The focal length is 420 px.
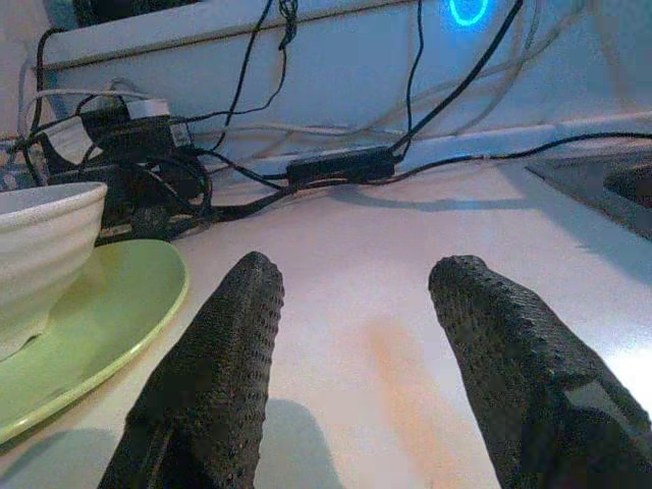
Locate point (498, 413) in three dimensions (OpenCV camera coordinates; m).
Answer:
(0.030, 0.030, 0.072)

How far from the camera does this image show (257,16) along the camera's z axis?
1.634 ft

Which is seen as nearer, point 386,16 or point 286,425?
point 286,425

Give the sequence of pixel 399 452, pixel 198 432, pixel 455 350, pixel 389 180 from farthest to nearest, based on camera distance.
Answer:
pixel 389 180
pixel 399 452
pixel 455 350
pixel 198 432

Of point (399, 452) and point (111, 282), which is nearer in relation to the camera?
point (399, 452)

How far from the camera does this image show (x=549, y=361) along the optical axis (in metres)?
0.061

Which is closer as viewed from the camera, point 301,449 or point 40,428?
point 301,449

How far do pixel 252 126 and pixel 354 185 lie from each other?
17.1 cm

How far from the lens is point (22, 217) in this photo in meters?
0.163

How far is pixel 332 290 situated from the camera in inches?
9.15

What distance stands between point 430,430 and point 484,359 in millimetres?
63

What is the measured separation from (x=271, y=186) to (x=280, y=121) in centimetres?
9.5

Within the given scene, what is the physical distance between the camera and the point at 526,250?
0.249 meters

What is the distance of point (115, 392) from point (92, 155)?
1.308 ft

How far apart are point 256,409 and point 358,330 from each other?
0.381 feet

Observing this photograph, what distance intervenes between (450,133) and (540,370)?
0.522 metres

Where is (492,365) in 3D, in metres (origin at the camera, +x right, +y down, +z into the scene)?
(0.029, 0.022, 0.074)

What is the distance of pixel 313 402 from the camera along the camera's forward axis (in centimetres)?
14.9

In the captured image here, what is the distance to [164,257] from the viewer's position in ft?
0.903

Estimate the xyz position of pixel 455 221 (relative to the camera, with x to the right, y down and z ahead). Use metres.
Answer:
(0.099, -0.019, 0.321)

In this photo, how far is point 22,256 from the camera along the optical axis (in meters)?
0.170

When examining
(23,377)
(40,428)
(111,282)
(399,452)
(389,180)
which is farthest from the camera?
(389,180)

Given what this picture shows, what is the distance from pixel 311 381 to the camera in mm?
161
